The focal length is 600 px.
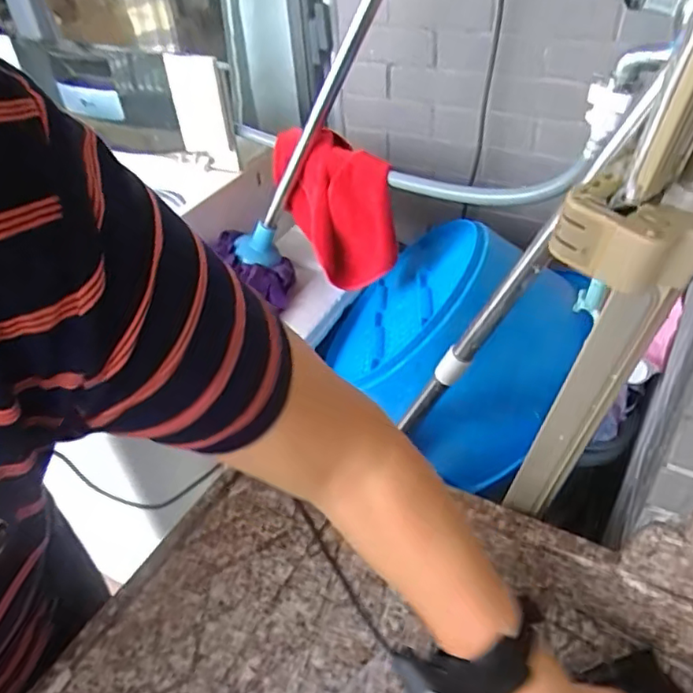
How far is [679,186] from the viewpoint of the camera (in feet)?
1.176

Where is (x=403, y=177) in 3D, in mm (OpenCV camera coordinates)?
(69, -204, 729)

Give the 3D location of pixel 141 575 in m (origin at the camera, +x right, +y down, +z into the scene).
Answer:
(-0.183, 0.204, 0.540)

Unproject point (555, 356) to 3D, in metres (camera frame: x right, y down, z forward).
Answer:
(0.253, 0.012, 0.731)

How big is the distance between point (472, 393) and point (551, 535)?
0.708ft

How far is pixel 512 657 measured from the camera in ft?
1.286

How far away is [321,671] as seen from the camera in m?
0.504

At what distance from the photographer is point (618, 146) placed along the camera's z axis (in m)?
0.432

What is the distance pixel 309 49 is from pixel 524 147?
457mm

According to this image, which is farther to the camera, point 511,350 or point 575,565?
point 511,350

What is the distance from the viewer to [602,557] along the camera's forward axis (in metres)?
0.510

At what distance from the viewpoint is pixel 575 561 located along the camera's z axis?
0.523 metres

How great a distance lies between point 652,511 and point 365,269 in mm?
458

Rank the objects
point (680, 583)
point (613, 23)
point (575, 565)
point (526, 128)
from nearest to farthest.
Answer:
1. point (680, 583)
2. point (575, 565)
3. point (613, 23)
4. point (526, 128)

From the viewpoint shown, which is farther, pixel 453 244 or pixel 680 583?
pixel 453 244

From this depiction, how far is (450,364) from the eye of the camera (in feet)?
2.015

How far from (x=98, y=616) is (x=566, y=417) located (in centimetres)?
42.0

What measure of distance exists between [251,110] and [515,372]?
35.43 inches

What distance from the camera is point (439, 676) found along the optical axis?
40.7cm

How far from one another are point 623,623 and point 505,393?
0.264m

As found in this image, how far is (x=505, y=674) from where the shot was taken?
395mm

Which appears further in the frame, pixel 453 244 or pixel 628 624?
pixel 453 244

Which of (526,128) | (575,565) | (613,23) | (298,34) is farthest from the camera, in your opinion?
(298,34)
